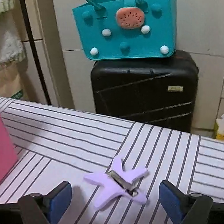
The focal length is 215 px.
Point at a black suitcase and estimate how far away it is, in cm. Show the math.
Pixel: (146, 91)
Edge pixels: (90, 75), (196, 93)
Apparent size = sqrt((196 - 90)^2 + (93 - 75)^2) = 108 px
Physical size ≈ 34.9 cm
Depth = focal length * physical size / apparent size = 215 * 34.9 / 108 = 69.5 cm
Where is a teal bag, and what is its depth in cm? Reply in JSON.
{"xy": [125, 28], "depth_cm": 56.9}
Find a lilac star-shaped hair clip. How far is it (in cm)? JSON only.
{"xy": [117, 183], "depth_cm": 16.3}
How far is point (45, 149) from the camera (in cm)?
21.2
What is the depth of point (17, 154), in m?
0.209
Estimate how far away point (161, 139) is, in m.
0.210
